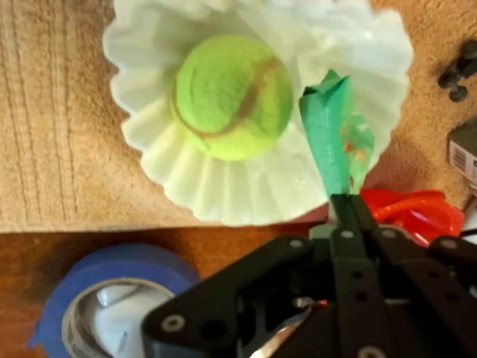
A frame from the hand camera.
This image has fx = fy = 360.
Estimate, in the real 3D scene, the distance from the white plate at pixel 235,194 to the blue tape roll at pixel 122,269. (in cm)
About 9.2 centimetres, straight-line.
How wide is the yellow-green ball at pixel 233,100 from the gripper's point of view, in cm?
5.6 centimetres, roughly.
Tell me how far into the scene the white plate at pixel 235,194 sits, measured from the camera. (in cm)
About 22.2 centimetres from the camera.
